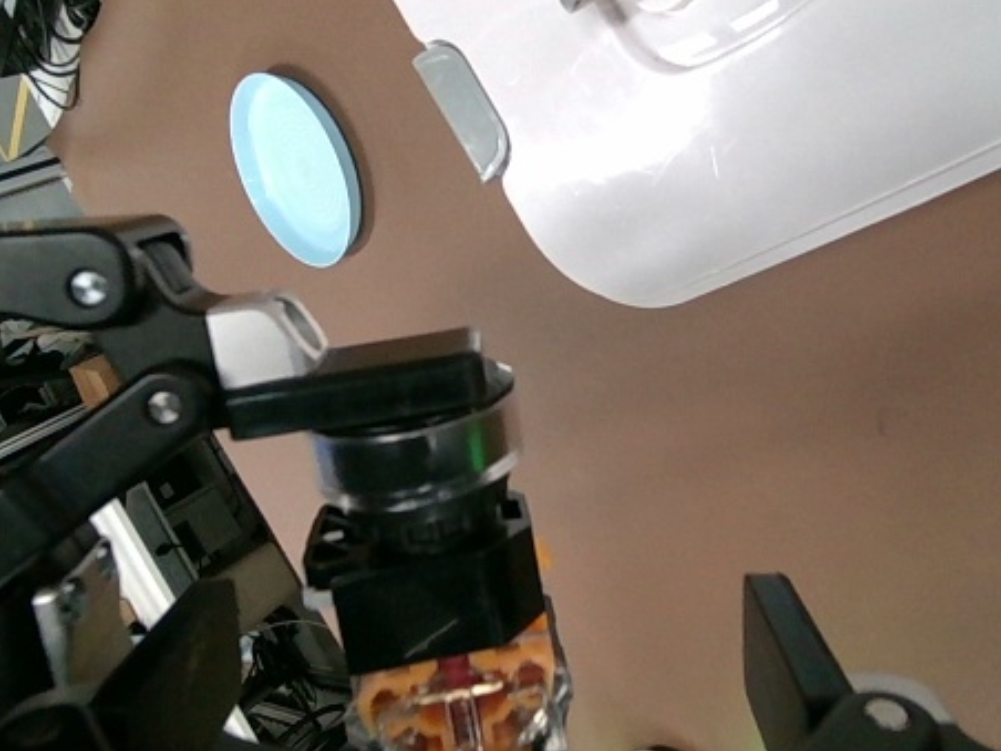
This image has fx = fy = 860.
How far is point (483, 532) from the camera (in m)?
0.14
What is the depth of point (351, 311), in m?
0.85
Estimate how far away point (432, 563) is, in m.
0.13
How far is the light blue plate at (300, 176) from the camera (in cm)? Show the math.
Actual size ≈ 18.3 cm
Edge pixels: (250, 74), (341, 256)
Size in pixels = √((341 - 250)² + (256 - 74)²) = 203 px
Distance = focal length · actual size / size in pixels = 860 · 18.3 / 203 = 77.5 cm
